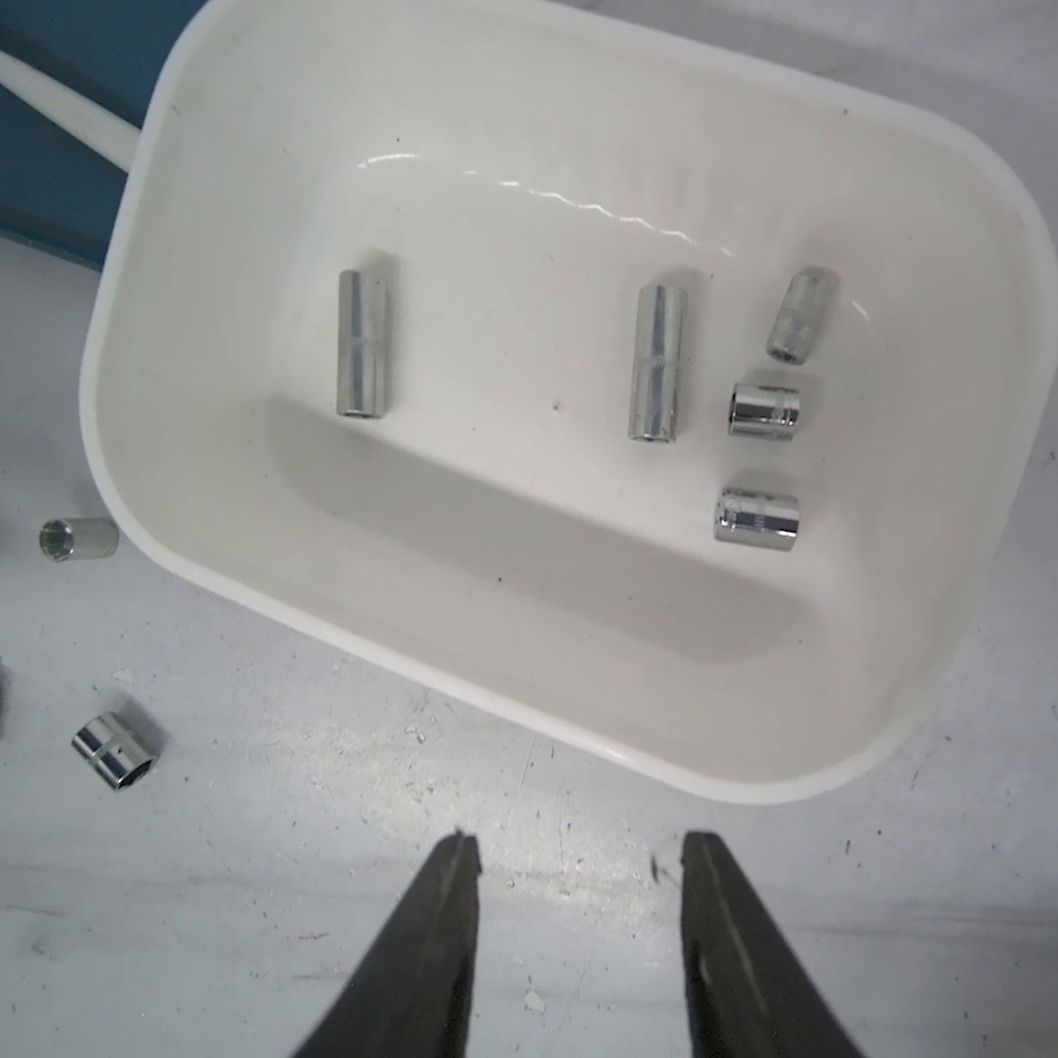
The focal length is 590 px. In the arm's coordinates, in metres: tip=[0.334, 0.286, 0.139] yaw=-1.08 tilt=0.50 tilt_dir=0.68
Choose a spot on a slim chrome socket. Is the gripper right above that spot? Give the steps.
Slim chrome socket: pixel (651, 424)
Spot straight below the gripper: (609, 749)
Error right in the picture ~ 0.011 m
Error up in the picture ~ 0.088 m
Picture right, in the arm's axes = (cos(yaw), sin(yaw)) = (cos(-1.08), sin(-1.08)) = (0.471, -0.882)
Picture up, in the arm's axes = (-sin(yaw), cos(yaw)) = (0.882, 0.471)
Move = error right * picture right + error up * picture up = 0.011 * (0.471, -0.882) + 0.088 * (0.882, 0.471) = (0.083, 0.032) m
New position = tip + move = (0.334, 0.286) + (0.083, 0.032) = (0.417, 0.318) m
Length of the move = sqrt(0.083**2 + 0.032**2) = 0.089 m
Lined up (within 0.02 m)? 0.089 >= 0.02, so no
